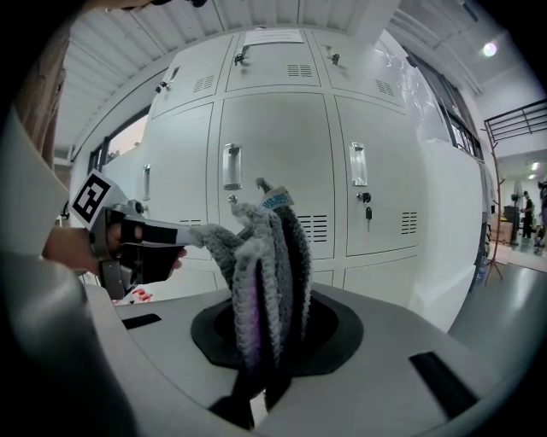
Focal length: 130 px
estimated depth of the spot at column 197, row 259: 11.4 inches
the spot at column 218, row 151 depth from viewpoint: 10.6 inches
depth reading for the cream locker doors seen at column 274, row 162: 10.5 inches
